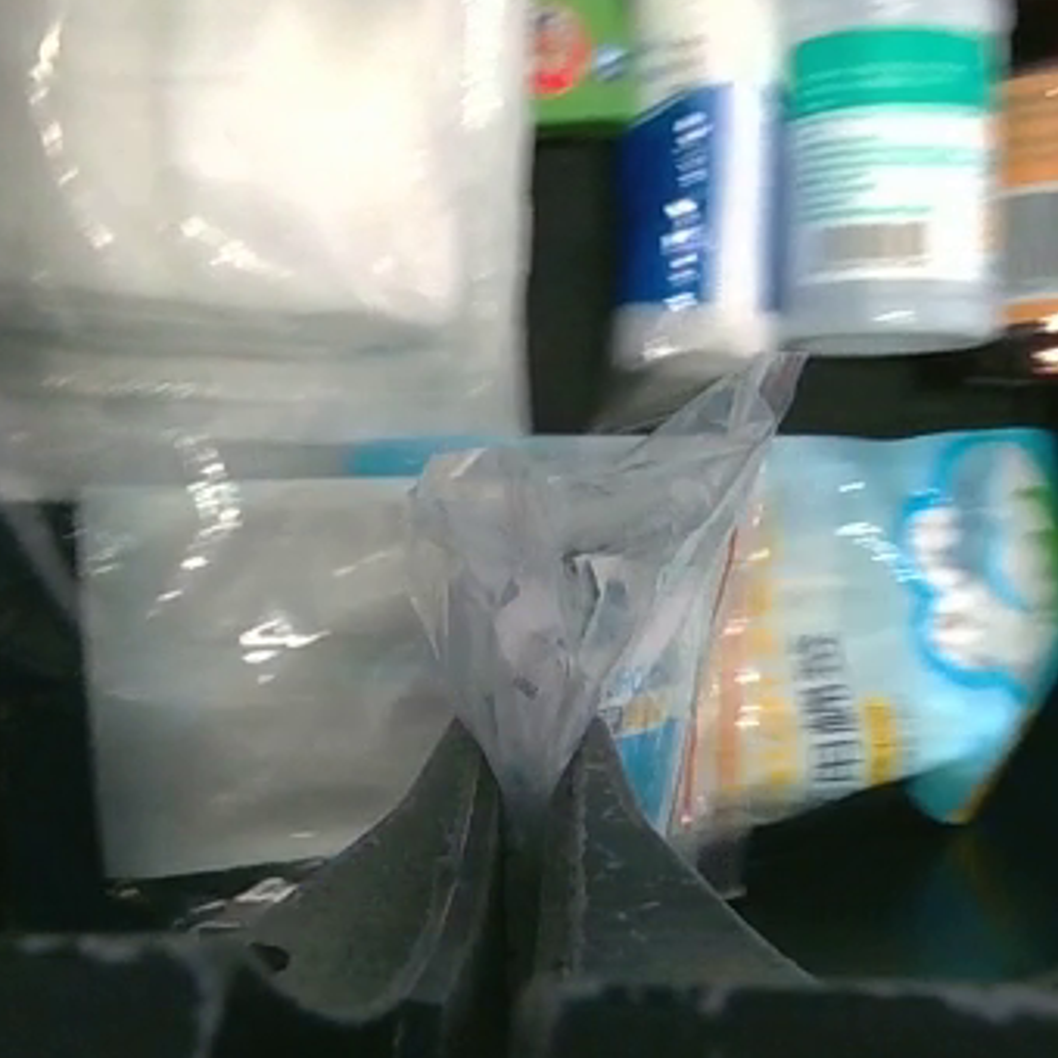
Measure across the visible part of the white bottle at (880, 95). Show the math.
True size ≈ 3.7 cm
Edge pixels: (793, 94), (995, 98)
Size in pixels = √((995 - 793)² + (98 - 94)²) = 202 px
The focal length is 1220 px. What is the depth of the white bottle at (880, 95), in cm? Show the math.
Distance = focal length · true size / size in pixels = 1220 · 3.7 / 202 = 22.3 cm
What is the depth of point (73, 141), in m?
0.167
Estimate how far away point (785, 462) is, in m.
0.244
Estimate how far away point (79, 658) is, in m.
0.194
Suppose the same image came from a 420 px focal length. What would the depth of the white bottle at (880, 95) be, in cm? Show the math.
Distance = focal length · true size / size in pixels = 420 · 3.7 / 202 = 7.7 cm
